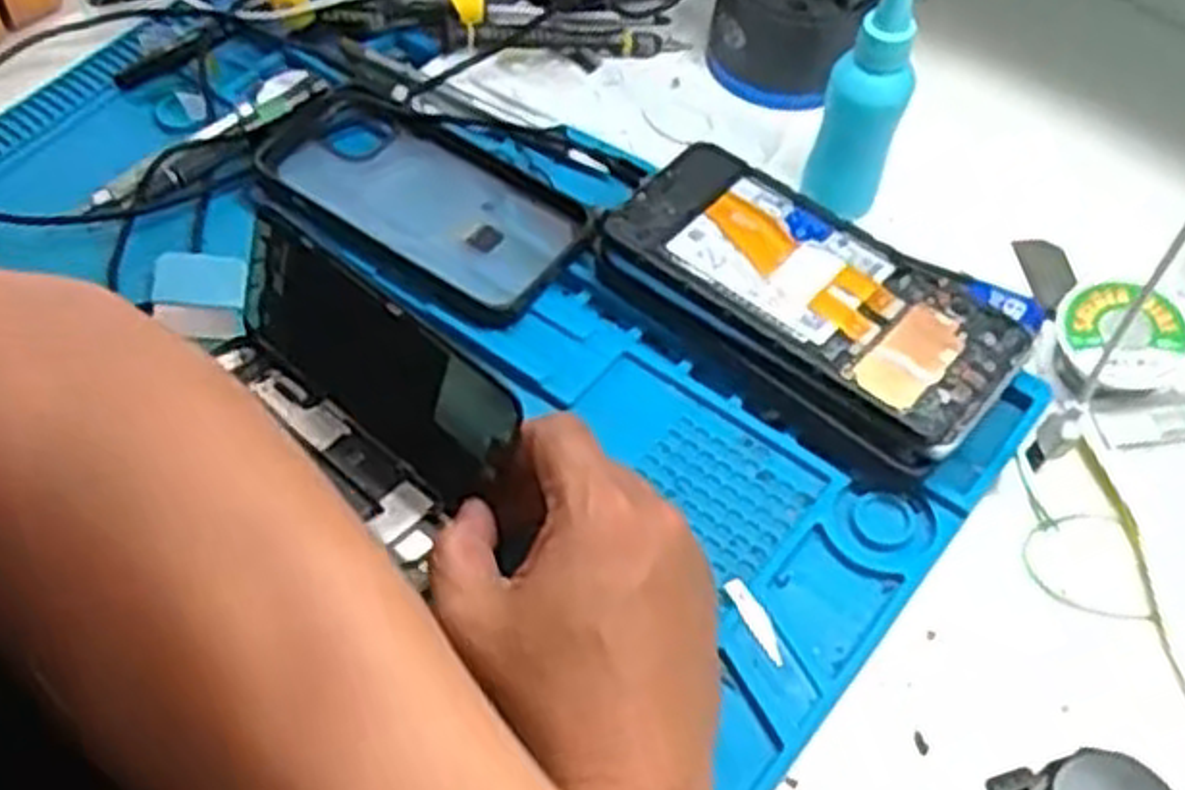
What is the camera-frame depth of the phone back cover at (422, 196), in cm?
55.6
